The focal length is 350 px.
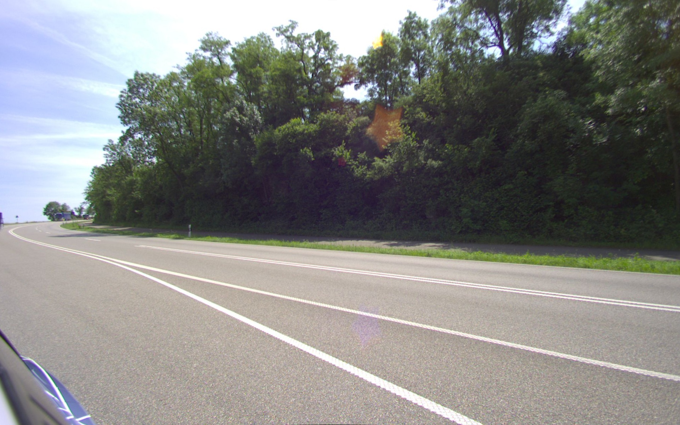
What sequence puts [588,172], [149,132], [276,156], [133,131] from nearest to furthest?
[588,172] → [276,156] → [149,132] → [133,131]

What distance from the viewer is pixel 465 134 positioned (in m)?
21.9

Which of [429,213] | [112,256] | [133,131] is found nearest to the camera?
[112,256]

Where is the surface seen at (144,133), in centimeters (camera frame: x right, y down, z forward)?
(-2098, -835, 3892)

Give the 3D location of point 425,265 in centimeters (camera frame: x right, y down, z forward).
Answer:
(264, 152, 1028)

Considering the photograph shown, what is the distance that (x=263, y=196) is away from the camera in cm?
3545

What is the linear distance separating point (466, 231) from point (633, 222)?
7014 mm

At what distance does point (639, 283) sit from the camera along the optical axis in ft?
23.4

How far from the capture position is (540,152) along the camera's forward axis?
1759 centimetres

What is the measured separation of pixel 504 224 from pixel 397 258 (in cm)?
843

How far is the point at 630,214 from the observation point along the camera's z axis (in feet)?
51.4

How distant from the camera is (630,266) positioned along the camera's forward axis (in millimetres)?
9312

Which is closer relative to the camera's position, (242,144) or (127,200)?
(242,144)

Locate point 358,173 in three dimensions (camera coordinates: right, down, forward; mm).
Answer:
(1721, -2734, 25862)

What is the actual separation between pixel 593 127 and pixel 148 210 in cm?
5389

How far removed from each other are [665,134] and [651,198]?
2.86 meters

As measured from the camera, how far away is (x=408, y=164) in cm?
2223

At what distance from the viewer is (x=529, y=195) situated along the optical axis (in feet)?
57.3

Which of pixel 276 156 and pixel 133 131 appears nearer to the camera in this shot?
pixel 276 156

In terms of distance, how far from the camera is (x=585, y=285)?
7.04 metres

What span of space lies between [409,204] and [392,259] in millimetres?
11308

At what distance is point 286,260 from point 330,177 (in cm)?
1529

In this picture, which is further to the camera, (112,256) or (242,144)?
(242,144)
